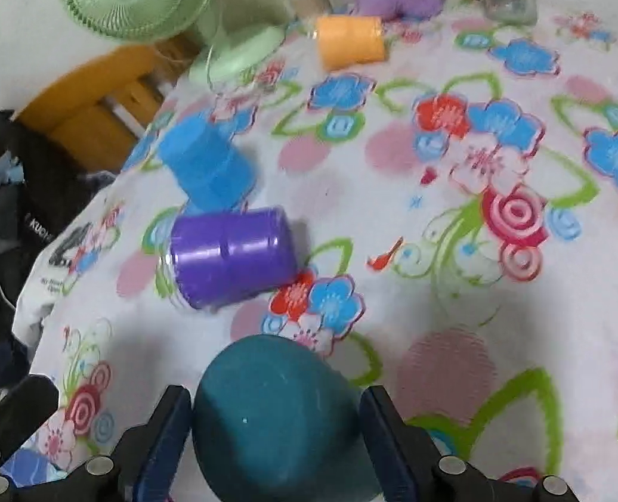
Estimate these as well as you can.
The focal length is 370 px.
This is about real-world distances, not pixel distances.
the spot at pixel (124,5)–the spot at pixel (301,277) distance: 0.42 metres
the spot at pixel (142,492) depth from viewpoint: 0.06 metres
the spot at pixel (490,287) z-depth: 0.21 metres
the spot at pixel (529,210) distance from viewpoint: 0.23 metres
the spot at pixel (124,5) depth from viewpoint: 0.35 metres
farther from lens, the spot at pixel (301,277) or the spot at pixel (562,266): The spot at pixel (301,277)
